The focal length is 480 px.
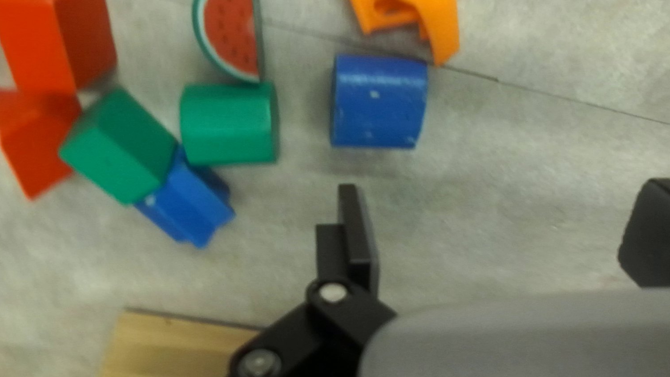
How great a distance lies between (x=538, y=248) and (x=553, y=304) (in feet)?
0.87

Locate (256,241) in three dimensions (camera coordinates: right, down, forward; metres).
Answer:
(-0.052, 0.035, 0.318)

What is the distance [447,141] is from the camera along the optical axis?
10.45 inches

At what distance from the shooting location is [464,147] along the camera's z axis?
26.8 cm

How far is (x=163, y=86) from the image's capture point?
239mm

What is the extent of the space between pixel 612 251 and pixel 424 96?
20.5cm

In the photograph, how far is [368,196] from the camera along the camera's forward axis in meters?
0.29

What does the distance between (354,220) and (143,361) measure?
0.27 metres

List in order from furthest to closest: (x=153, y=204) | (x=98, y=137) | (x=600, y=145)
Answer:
(x=600, y=145), (x=153, y=204), (x=98, y=137)

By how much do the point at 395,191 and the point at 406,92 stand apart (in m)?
0.09

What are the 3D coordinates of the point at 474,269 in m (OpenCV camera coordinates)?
(0.098, 0.058, 0.341)

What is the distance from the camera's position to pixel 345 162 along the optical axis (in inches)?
10.77

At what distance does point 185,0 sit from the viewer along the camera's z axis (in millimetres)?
211

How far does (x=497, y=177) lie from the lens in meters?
0.28

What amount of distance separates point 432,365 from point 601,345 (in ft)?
0.09

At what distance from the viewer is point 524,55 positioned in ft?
0.76

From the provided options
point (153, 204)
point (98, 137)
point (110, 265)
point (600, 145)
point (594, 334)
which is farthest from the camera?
point (110, 265)

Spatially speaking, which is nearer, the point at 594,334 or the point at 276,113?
the point at 594,334

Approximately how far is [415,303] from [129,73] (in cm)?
25.4

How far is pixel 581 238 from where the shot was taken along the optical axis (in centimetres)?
32.1

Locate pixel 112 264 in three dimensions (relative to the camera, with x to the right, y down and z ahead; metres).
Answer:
(-0.156, 0.053, 0.332)

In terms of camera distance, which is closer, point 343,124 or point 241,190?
point 343,124

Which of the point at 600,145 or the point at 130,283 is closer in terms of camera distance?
the point at 600,145
